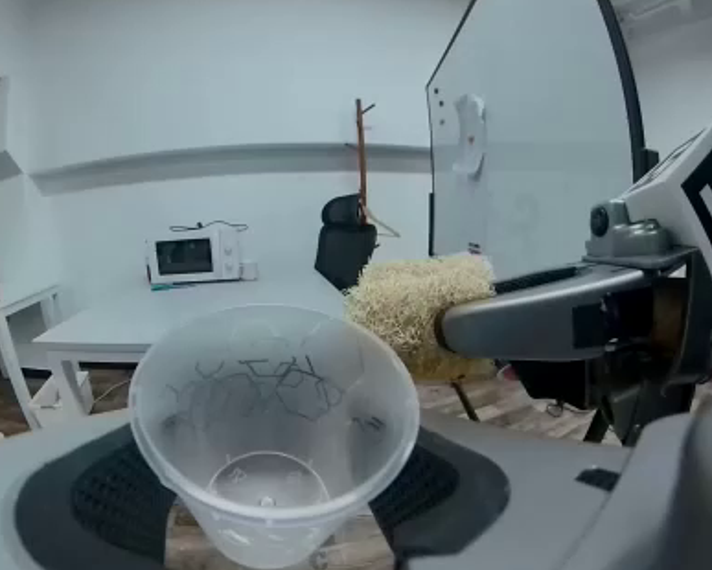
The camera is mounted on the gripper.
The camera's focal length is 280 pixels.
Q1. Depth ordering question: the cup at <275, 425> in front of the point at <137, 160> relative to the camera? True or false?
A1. True.

